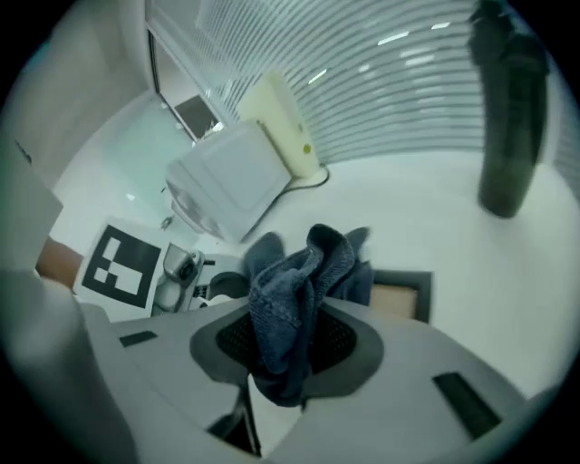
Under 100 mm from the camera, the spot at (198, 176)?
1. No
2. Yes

1

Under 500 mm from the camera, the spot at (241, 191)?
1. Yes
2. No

1

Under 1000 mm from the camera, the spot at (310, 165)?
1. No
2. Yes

2

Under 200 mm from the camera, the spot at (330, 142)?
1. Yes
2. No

2

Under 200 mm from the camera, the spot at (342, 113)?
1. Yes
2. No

2

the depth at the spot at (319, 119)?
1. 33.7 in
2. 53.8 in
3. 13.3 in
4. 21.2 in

3

